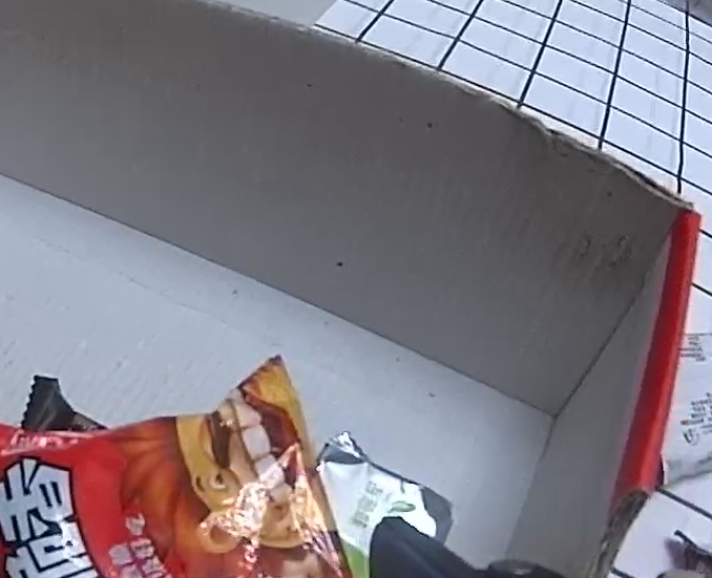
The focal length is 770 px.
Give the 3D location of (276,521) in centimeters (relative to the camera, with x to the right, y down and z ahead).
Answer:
(-1.7, 5.4, 17.6)

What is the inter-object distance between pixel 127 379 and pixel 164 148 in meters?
0.082

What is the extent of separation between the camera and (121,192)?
29.0 centimetres

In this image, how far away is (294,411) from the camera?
197 mm

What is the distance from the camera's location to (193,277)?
292 mm

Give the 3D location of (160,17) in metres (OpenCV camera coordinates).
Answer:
(-0.058, -0.087, 0.231)

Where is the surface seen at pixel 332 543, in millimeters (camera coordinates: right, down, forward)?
(-4, 59, 176)

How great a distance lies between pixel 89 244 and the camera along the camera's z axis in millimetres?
294

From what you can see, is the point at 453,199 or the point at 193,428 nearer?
the point at 193,428

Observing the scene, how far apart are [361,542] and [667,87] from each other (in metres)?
0.372

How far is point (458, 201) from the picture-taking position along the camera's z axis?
0.769 feet

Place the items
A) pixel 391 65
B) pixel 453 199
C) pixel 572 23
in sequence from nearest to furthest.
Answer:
pixel 391 65 < pixel 453 199 < pixel 572 23

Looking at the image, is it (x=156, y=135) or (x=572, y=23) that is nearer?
(x=156, y=135)

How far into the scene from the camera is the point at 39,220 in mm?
298

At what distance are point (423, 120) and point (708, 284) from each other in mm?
199

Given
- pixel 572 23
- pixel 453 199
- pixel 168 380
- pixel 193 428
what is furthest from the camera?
pixel 572 23

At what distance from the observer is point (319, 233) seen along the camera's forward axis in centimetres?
26.7

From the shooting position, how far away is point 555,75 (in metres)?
0.436

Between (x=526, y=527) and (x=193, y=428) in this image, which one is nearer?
(x=193, y=428)

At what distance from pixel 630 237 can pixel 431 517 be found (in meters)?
0.100

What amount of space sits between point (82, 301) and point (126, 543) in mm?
131

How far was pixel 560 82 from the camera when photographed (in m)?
0.431

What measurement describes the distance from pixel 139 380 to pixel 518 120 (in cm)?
15.1
